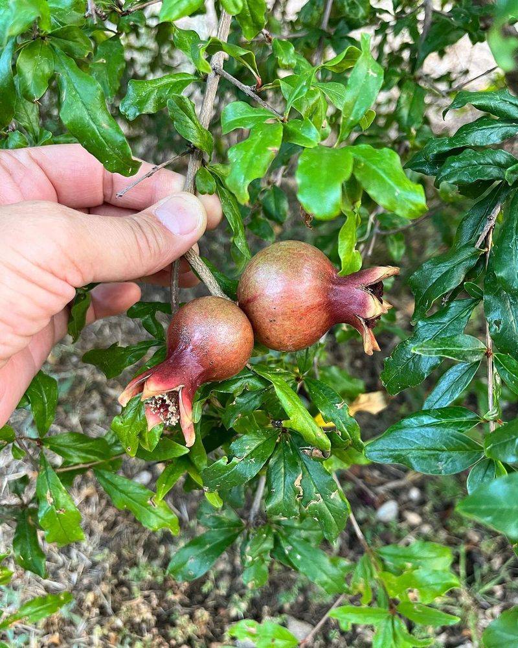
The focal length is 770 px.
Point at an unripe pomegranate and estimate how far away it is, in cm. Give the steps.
Pixel: (309, 297)
Opposite edges: (237, 289), (390, 307)
Size in pixels = sqrt((390 - 237)**2 + (307 - 289)**2) = 154 px
Physical size ~ 5.3 cm
Distance from the camera = focal length * physical size / size in pixels = 770 * 5.3 / 154 = 26.5 cm
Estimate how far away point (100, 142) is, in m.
0.26
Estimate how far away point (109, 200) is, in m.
0.37
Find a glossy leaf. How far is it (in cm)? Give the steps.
Pixel: (91, 118)
Opposite edges: (54, 50), (126, 175)
Size in pixels = sqrt((126 - 54)**2 + (175 - 50)**2) = 144 px
Physical size ~ 4.8 cm
Distance from the camera = focal length * physical size / size in pixels = 770 * 4.8 / 144 = 25.7 cm
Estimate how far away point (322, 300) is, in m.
0.27
